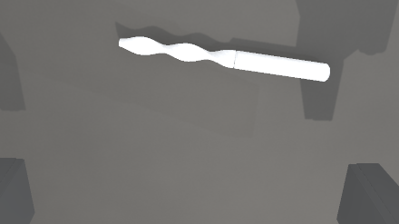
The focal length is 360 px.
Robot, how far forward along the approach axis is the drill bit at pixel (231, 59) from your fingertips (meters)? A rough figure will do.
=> 0.02 m
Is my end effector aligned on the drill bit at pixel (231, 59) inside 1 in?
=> no
